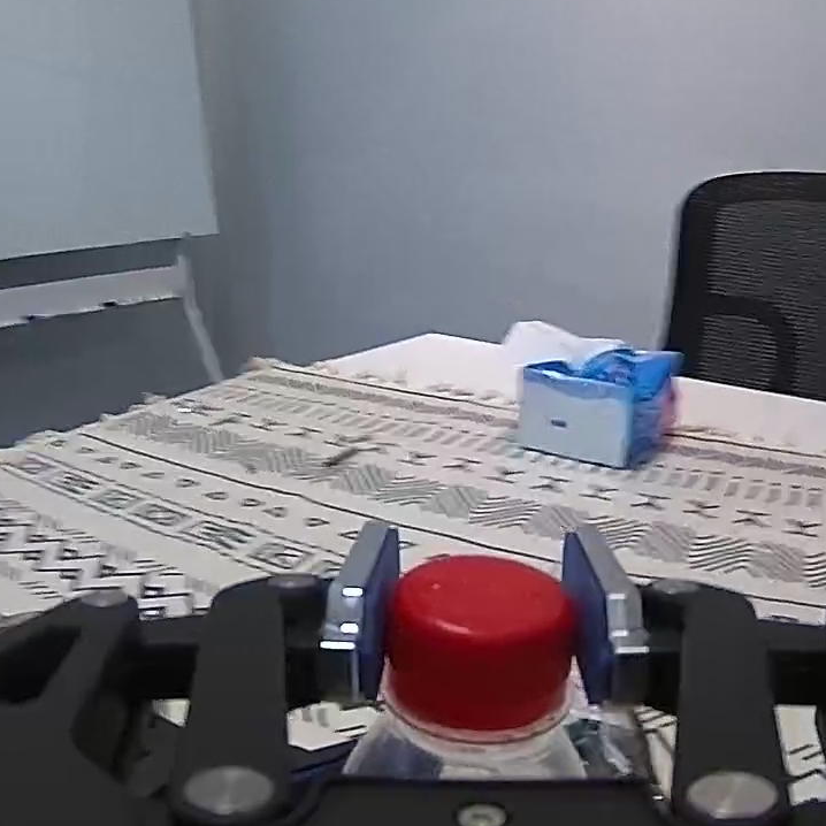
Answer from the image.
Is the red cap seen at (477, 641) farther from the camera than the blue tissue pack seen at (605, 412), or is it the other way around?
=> the blue tissue pack
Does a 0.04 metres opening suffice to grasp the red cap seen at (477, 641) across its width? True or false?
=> true
